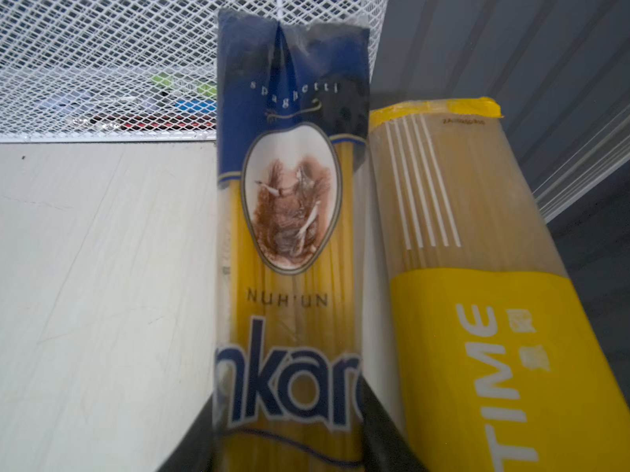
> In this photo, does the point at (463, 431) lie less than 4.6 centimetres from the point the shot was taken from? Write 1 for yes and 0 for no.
0
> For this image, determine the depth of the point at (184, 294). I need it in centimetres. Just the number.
14.0
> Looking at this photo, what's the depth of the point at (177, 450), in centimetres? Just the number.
5.8
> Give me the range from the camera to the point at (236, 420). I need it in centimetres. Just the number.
6.6
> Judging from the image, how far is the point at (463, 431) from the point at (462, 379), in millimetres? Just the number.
16
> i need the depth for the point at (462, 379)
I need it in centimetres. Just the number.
10.6
